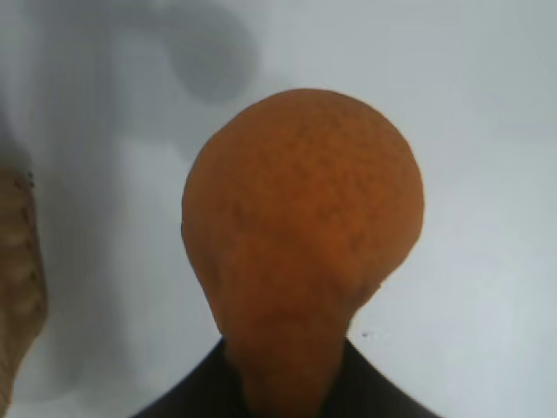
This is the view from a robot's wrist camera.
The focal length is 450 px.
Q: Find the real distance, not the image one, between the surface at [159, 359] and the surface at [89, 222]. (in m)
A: approximately 0.121 metres
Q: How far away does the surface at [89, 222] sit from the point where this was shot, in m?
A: approximately 0.357 metres
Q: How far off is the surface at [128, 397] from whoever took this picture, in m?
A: approximately 0.354 metres
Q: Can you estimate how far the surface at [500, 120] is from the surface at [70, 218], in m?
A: approximately 0.332 metres
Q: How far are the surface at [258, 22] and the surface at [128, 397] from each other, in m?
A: approximately 0.308 metres
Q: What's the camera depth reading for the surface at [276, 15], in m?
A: approximately 0.338 metres
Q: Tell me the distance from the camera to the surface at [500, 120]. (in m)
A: approximately 0.317 metres
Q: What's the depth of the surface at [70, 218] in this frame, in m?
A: approximately 0.359 metres
